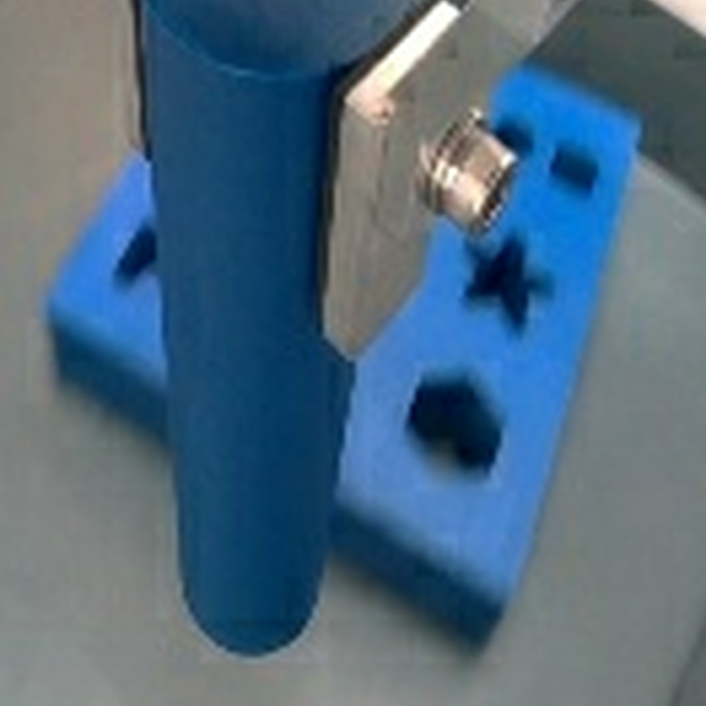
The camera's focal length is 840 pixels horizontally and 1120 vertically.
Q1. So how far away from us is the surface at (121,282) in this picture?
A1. ~38.6 cm

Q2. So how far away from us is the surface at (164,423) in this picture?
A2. ~39.0 cm

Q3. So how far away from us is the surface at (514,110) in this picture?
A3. ~46.9 cm

